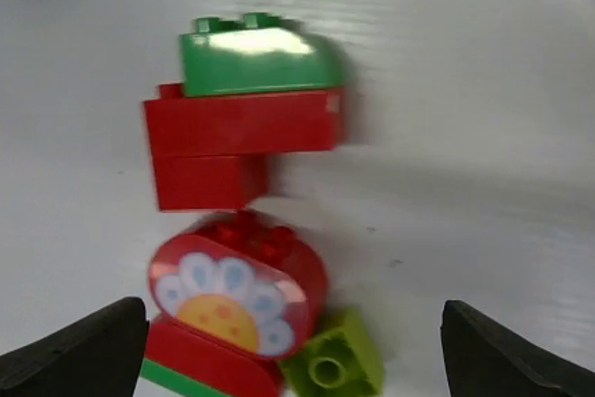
| the red lego near (240, 281) real width | 6.1 cm |
